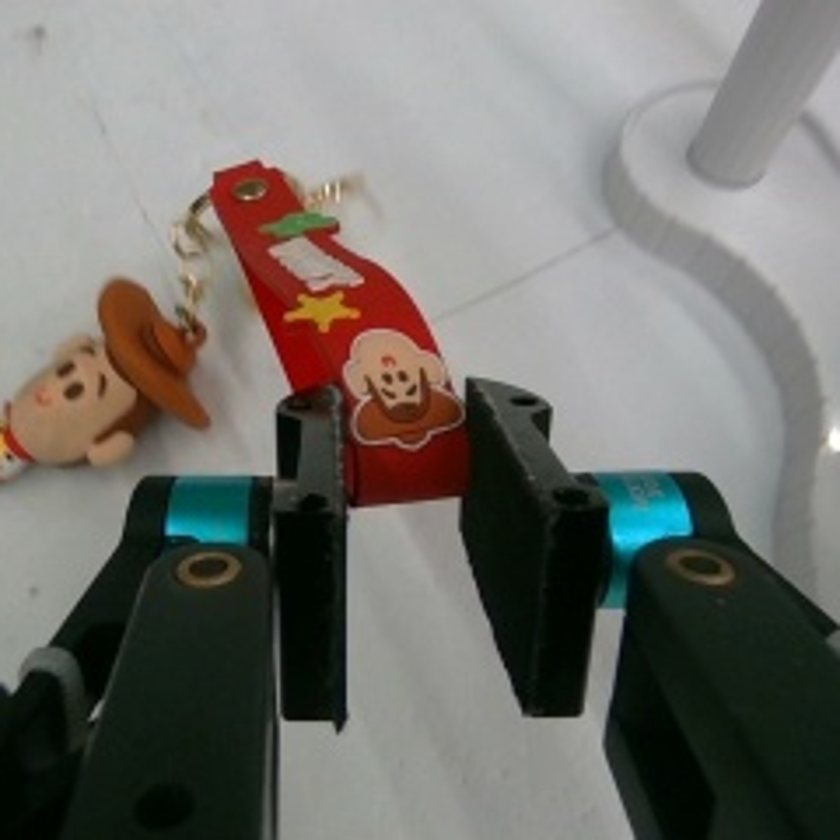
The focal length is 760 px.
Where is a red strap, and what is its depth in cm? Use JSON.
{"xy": [341, 316], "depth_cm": 14.0}
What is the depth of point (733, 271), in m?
0.19
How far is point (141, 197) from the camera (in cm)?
22.1
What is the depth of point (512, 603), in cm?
8.8
